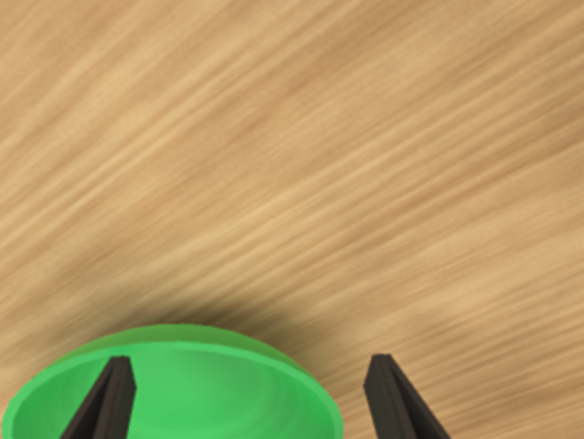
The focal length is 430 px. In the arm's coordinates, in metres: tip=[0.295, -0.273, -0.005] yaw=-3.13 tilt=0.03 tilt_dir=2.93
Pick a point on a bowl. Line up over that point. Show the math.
Bowl: pixel (189, 420)
Going straight down, the gripper lands at: (249, 349)
Error right in the image ≈ -0.022 m
Error up in the image ≈ -0.065 m
Image right, in the arm's axes = (cos(yaw), sin(yaw)) = (cos(-3.13), sin(-3.13)) = (-1.000, -0.012)
Image up, in the arm's axes = (-sin(yaw), cos(yaw)) = (0.012, -1.000)
Move = error right × image right + error up × image up = -0.022 × (-1.000, -0.012) + (-0.065) × (0.012, -1.000) = (0.021, 0.065) m
New position = tip + move = (0.295, -0.273) + (0.021, 0.065) = (0.316, -0.208) m
Distance to move = √(0.021² + 0.065²) = 0.068 m
Lined up already (within 0.02 m)? 0.068 ≥ 0.02, so no
